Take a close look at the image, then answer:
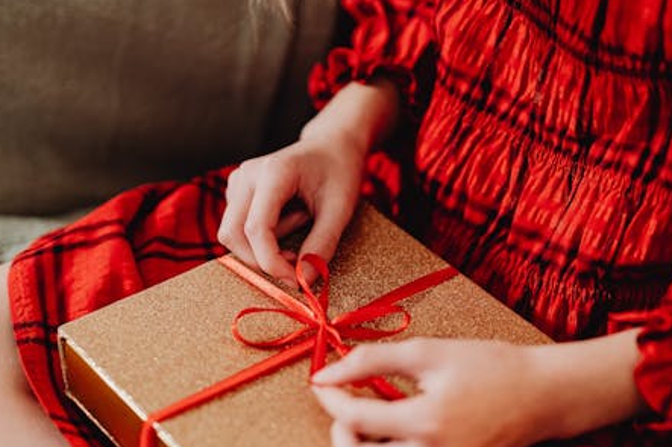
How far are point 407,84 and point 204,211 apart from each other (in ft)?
0.57

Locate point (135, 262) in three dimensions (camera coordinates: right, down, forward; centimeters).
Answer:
(-13, 3, 69)

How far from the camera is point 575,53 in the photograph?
635 millimetres

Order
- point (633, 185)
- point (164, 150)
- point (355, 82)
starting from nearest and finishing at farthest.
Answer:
point (633, 185) < point (355, 82) < point (164, 150)

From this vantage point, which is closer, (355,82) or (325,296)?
(325,296)

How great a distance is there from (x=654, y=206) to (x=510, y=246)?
0.32 ft

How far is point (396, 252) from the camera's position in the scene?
2.16 ft

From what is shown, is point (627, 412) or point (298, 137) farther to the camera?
point (298, 137)

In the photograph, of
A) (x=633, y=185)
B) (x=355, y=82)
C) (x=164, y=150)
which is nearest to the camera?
(x=633, y=185)

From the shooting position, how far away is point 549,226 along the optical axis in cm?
67

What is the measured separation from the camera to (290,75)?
3.04 feet

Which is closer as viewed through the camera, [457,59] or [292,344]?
[292,344]

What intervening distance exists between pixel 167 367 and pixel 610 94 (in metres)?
0.30

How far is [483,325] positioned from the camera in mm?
612

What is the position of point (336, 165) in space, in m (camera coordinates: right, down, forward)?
(0.00, -0.04, 0.70)

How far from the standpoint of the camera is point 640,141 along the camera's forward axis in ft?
2.06

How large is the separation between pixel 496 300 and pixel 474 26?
0.19 meters

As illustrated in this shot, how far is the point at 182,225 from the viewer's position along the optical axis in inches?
28.6

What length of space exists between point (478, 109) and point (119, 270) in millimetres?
260

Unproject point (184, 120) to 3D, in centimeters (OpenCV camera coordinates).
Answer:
(-13, -9, 93)

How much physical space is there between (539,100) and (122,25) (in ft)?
1.21

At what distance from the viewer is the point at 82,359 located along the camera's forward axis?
22.7 inches

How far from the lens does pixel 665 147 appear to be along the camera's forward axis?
62 cm
